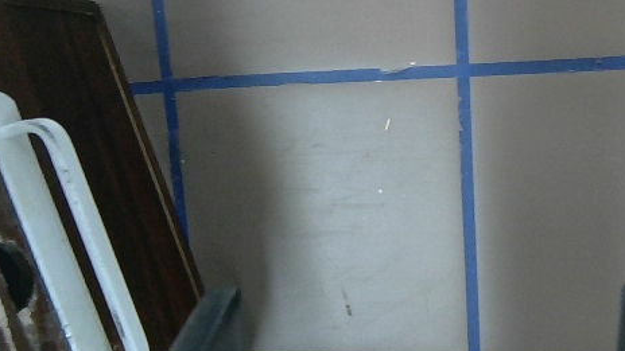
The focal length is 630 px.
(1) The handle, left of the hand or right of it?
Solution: left
